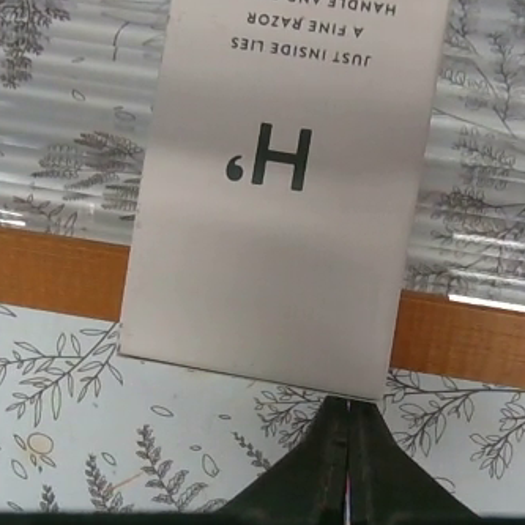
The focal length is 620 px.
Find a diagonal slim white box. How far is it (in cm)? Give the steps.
Position in the image: (300, 63)
Endpoints: (152, 129), (419, 173)
Apparent size = sqrt((419 - 152)^2 + (173 - 129)^2) = 271 px
True size: about 5.4 cm
Depth = focal length * true size / apparent size = 620 * 5.4 / 271 = 12.4 cm
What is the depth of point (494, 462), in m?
0.185
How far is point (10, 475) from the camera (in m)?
0.192
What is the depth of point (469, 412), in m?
0.185
